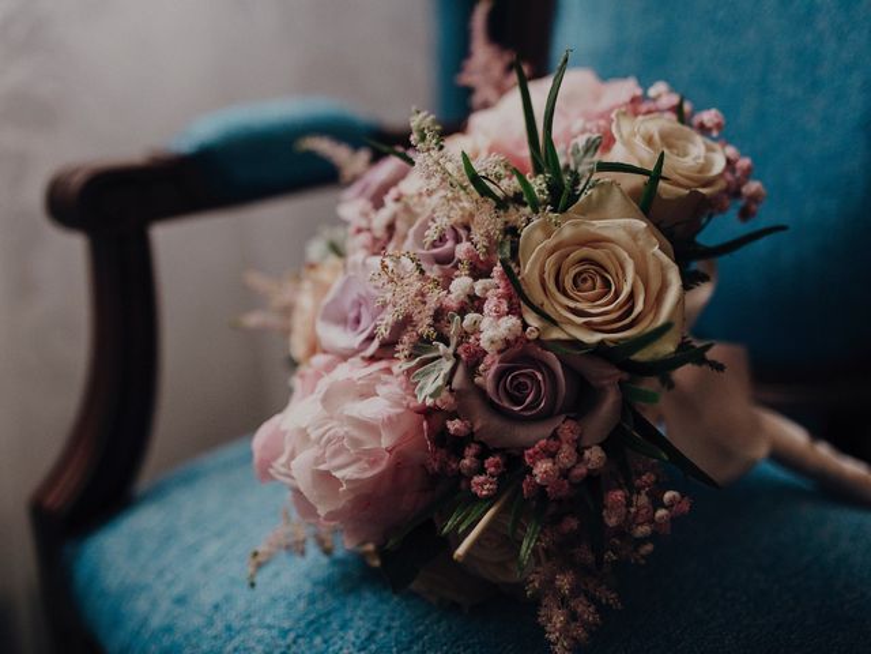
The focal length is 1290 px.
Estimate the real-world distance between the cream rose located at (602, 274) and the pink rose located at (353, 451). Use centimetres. 12.4 cm
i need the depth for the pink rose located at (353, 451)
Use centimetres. 53.1 cm
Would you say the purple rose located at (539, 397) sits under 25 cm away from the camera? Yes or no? no
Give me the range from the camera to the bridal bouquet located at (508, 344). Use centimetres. 52.1 cm
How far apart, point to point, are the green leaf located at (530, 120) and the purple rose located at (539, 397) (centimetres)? 11.9 cm
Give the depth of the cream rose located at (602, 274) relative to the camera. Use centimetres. 51.6 cm
